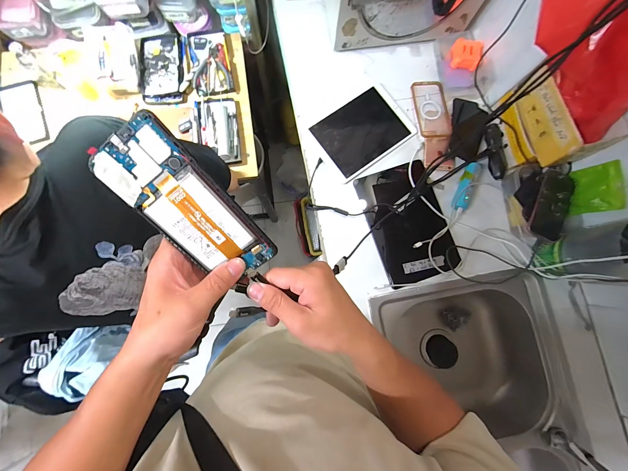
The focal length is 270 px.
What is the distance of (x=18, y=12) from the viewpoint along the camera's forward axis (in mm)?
717

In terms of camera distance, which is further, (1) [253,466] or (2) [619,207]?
(2) [619,207]

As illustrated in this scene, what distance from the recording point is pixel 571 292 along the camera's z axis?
1.993ft

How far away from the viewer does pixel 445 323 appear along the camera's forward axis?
2.499 ft

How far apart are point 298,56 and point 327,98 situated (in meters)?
0.147

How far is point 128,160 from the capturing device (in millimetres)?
217

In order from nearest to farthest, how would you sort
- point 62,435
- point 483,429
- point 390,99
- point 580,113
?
point 62,435, point 483,429, point 580,113, point 390,99

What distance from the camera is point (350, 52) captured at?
0.691 metres

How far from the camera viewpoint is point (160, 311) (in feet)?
0.777

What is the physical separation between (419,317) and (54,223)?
0.834 m

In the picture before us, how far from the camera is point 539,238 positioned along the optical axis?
559 mm

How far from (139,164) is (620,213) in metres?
0.745

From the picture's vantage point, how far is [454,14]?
1.997 ft

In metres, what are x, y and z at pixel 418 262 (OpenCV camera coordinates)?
(0.246, 0.062, 0.631)

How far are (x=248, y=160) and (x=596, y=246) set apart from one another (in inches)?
30.35

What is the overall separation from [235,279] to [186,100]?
0.694 metres

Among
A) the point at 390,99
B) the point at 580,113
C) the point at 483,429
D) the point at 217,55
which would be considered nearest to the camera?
the point at 483,429

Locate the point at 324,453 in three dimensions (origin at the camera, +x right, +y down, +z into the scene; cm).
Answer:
(0.9, 18.7, 23.0)

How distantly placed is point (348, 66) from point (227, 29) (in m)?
0.415

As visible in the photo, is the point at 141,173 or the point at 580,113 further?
the point at 580,113

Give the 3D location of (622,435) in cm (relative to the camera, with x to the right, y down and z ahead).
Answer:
(64.3, 41.7, 56.1)

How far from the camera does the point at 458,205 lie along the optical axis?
615 mm

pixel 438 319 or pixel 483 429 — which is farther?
pixel 438 319
